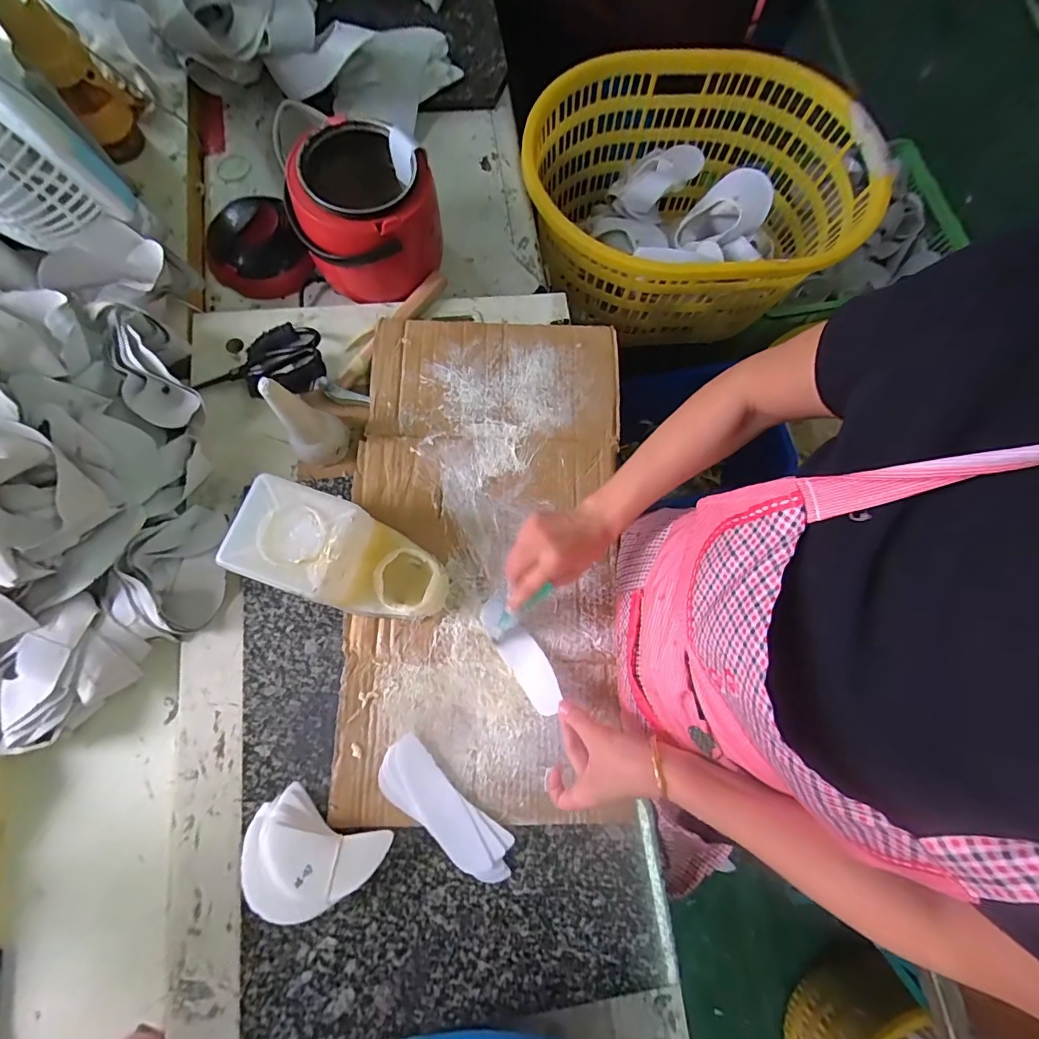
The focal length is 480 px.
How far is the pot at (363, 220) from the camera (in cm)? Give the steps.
Opposite edges: (363, 120), (363, 302)
True size ≈ 25.0 cm
Apparent size = 302 − 120 = 182 px
Distance = focal length × true size ÷ apparent size = 480 × 25.0 ÷ 182 = 65.9 cm
